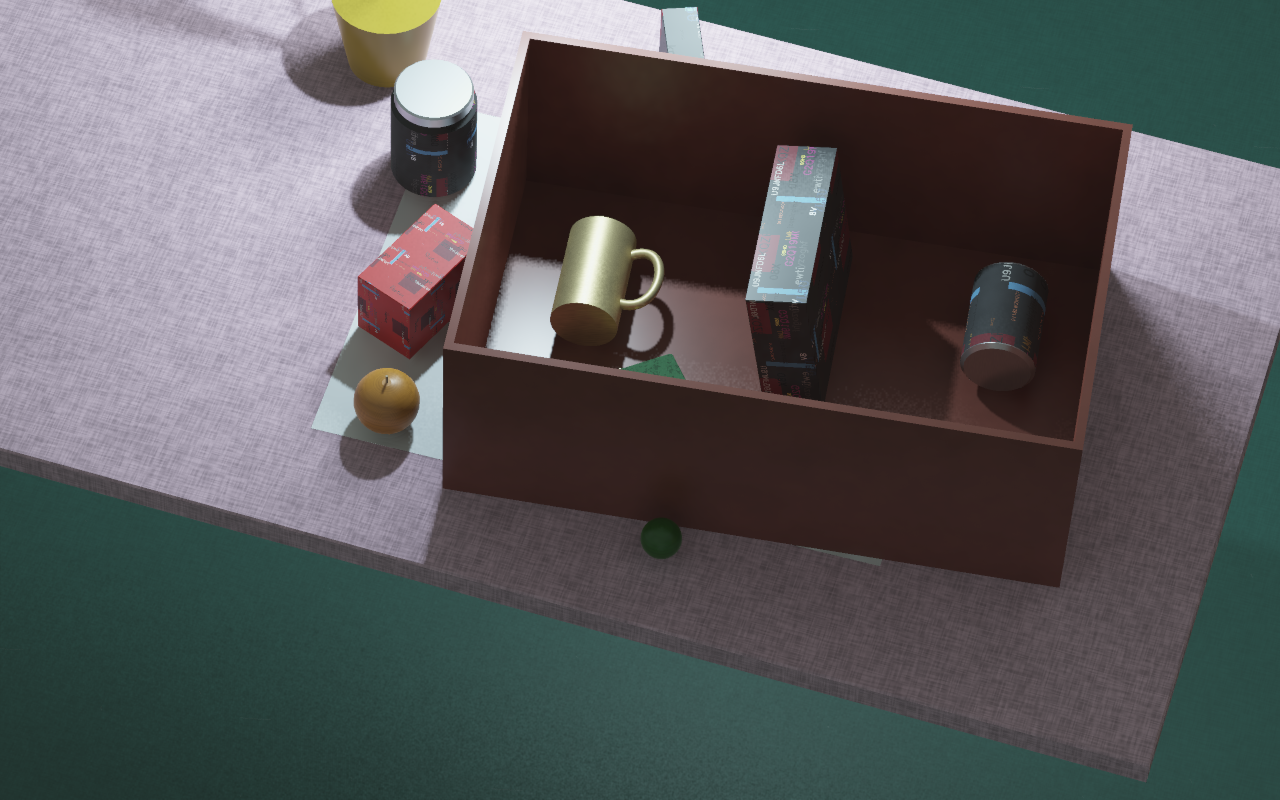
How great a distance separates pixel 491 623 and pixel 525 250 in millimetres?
910

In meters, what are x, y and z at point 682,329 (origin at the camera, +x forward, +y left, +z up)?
(5.141, -0.042, 0.070)

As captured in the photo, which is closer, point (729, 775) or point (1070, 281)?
point (1070, 281)

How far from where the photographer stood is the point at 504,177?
16.566 ft

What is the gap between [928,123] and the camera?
5.074m

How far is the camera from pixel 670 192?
205.70 inches

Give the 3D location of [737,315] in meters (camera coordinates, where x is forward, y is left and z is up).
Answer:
(5.154, -0.096, 0.084)

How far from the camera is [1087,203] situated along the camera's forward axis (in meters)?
5.127

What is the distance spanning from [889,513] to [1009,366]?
236mm

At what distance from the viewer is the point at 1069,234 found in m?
5.169

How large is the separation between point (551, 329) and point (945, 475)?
1.583ft

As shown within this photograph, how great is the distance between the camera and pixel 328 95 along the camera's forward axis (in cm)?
531.3

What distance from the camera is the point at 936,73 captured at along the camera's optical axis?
653.7 cm

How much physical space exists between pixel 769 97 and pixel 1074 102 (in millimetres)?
1493

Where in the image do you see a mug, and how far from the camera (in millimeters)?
[598,281], 5090 millimeters

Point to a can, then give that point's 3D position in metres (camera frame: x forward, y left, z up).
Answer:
(1004, 326), at (5.062, -0.354, 0.071)

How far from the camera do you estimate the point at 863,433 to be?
483.3cm

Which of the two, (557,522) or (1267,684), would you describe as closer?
(557,522)
